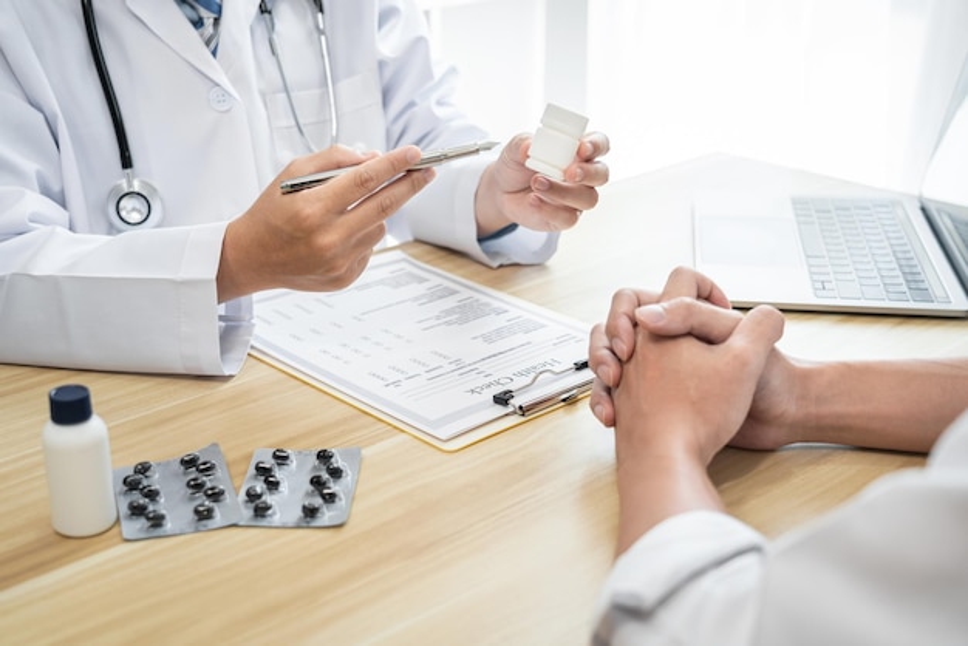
[request] What is the true 3D distance from the silver pen at column 419, row 164 to the white medicine bottle at column 78, row 464, in metres? Format: JSON
[reply] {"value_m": 0.291}
[request] What's the physical length of the white medicine bottle at column 78, row 464, in metres? Format: JSON
[reply] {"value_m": 0.076}
[request] I'm about to grab the white medicine bottle at column 78, row 464. How wide is it, in metres? Format: JSON
[reply] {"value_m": 0.032}
[request] Measure the silver pen at column 419, row 164 for me, longest side. Give it in metres. Format: JSON
[reply] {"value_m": 0.136}
[request] Which is the far one, the clipboard at column 427, row 350 or the white medicine bottle at column 78, row 464? Format: JSON
[reply] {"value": "clipboard"}
[request] Which is the far one, the silver pen at column 419, row 164 or the laptop keyboard at column 865, row 251? Format: JSON
[reply] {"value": "laptop keyboard"}
[request] In the actual world, the clipboard at column 427, row 350 is how far from the laptop keyboard at column 865, row 251, in metres? Format: JSON
[reply] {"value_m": 0.348}
